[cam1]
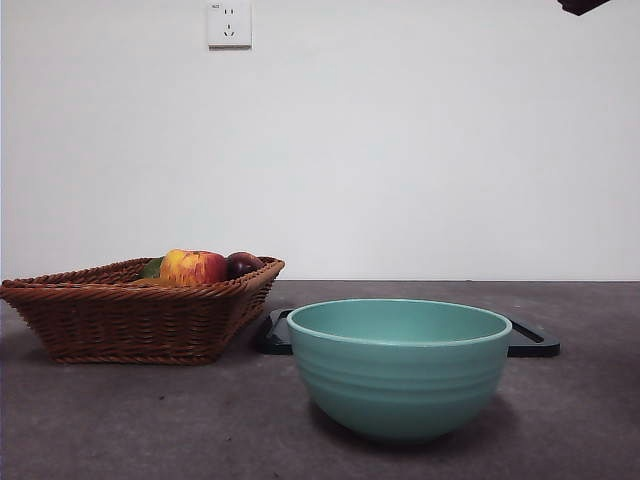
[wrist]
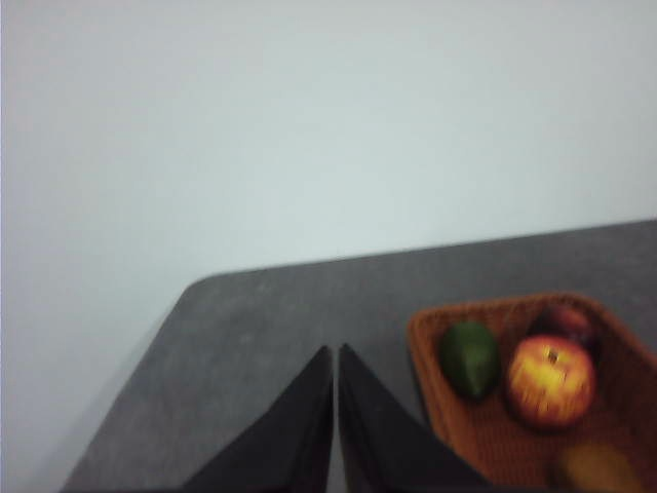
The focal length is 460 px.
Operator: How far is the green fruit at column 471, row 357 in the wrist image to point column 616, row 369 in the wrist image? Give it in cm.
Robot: Best guess: 12.6 cm.
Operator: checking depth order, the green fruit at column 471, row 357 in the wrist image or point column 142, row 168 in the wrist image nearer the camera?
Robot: Going with the green fruit at column 471, row 357 in the wrist image.
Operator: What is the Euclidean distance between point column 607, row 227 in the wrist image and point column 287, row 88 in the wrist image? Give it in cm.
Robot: ~56.0 cm
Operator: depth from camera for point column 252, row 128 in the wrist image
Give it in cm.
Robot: The camera is 68.9 cm from point column 252, row 128 in the wrist image.
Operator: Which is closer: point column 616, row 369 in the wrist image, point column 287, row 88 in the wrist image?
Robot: Pretty sure it's point column 616, row 369 in the wrist image.
